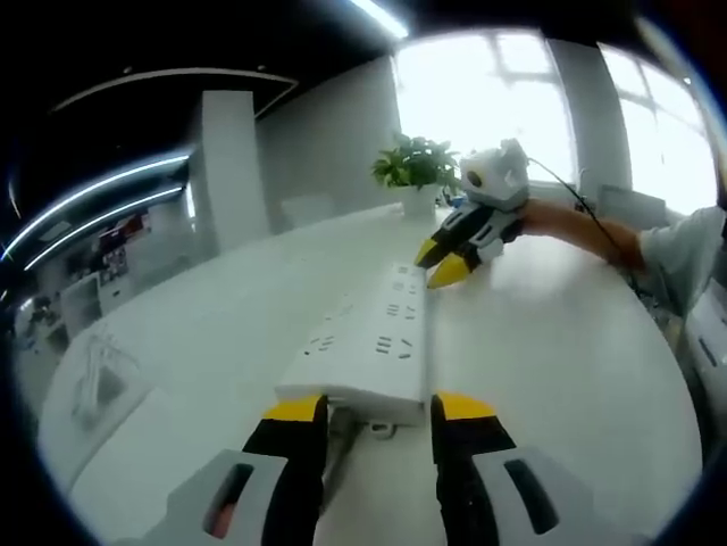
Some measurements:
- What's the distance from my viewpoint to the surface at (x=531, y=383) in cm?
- 12.6 centimetres
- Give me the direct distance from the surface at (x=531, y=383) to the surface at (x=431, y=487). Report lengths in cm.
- 9.5 centimetres
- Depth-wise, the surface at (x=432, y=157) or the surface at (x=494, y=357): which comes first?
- the surface at (x=494, y=357)
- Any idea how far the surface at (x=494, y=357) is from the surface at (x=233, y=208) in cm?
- 260.1 centimetres
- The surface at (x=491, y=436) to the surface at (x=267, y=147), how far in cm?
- 362.5 centimetres
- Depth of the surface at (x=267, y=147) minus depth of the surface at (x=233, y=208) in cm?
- 60.8 centimetres
